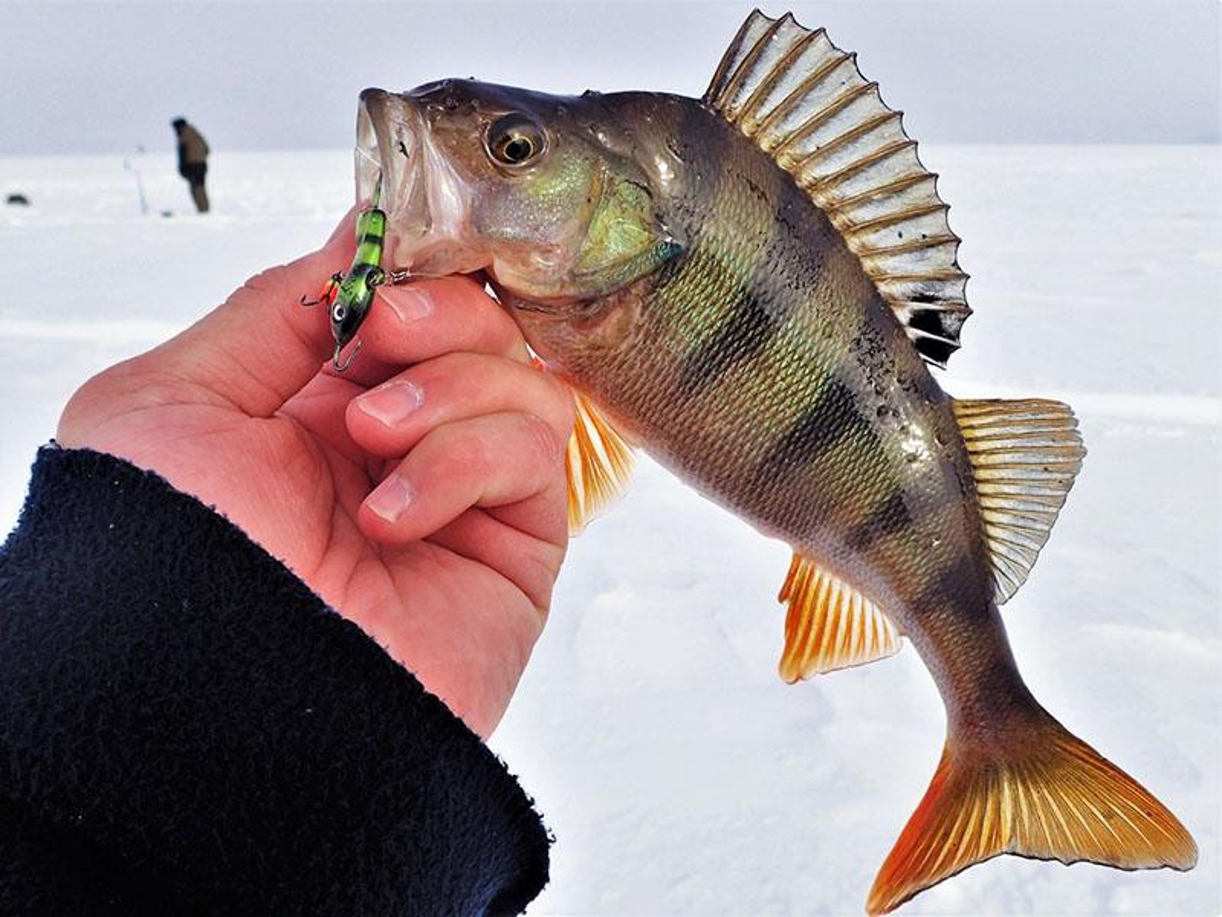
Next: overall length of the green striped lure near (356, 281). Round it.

0.04 m

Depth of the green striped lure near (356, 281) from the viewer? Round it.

0.31 m

